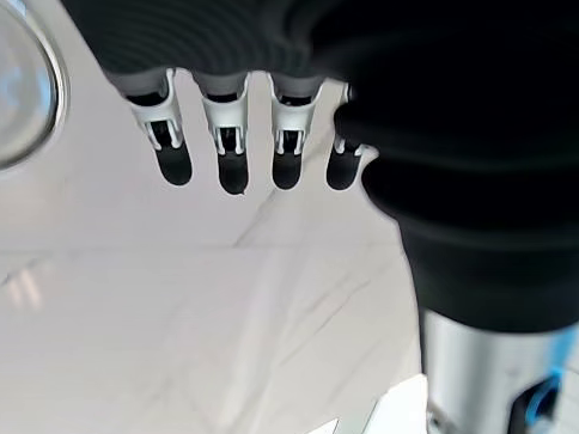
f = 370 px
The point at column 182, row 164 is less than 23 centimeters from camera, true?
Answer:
yes
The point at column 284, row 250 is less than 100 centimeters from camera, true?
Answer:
yes
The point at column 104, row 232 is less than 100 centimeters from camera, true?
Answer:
yes
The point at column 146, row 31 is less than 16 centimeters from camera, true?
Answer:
yes
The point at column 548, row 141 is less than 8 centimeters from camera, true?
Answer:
yes
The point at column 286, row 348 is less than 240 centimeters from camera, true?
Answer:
yes
